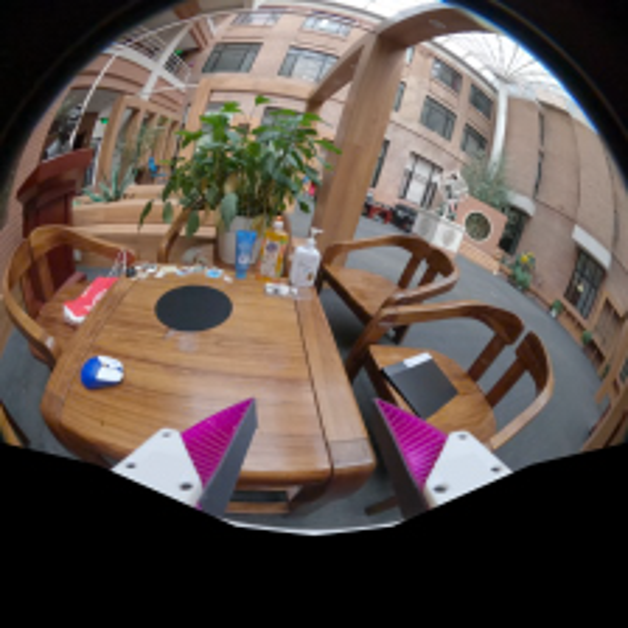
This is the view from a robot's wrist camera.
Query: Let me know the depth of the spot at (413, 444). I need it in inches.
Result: 4 inches
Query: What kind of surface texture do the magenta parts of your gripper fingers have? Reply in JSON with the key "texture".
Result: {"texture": "ridged"}
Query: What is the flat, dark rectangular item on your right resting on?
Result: It is resting on the seat of a wooden chair.
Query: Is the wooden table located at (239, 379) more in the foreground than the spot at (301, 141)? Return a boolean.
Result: true
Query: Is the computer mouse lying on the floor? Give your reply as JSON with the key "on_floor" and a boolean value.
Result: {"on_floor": false}
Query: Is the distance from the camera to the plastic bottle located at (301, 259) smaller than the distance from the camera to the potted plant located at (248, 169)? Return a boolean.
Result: true
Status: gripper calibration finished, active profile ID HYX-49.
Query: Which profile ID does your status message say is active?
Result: The active profile ID is HYX-49.
